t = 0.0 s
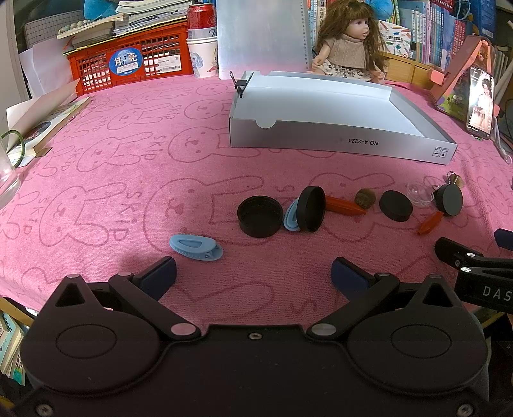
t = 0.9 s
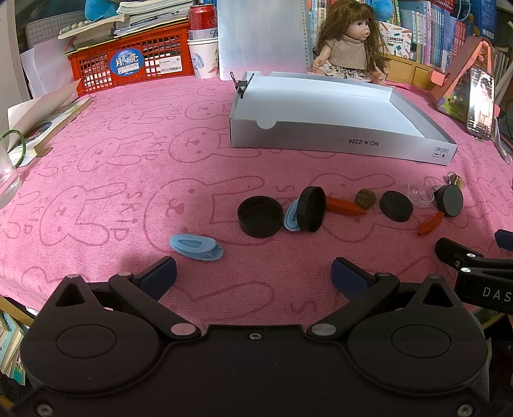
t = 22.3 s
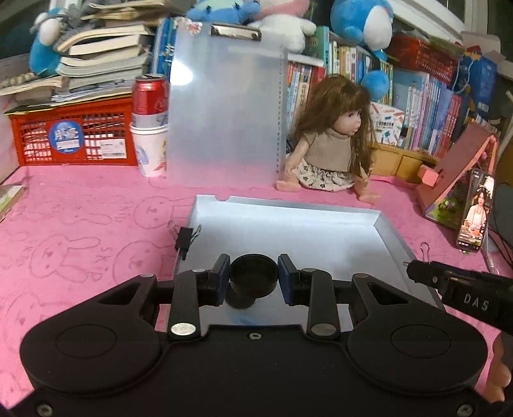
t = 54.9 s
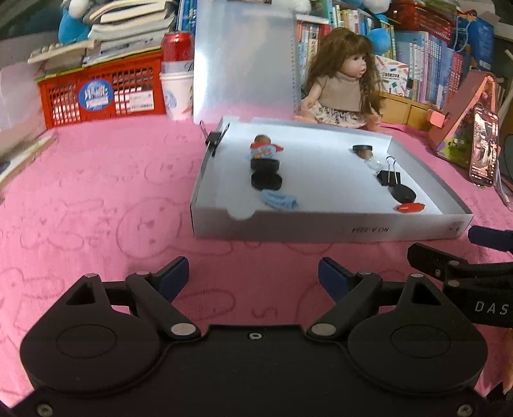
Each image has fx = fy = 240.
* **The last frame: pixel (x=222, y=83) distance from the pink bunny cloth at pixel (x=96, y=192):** 12.9 inches
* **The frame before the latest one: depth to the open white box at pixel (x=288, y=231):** 13.3 inches
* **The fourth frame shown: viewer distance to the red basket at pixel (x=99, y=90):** 17.3 inches
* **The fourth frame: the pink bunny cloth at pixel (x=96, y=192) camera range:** 9.3 inches
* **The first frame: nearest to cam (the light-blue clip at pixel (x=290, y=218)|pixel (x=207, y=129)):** the light-blue clip at pixel (x=290, y=218)
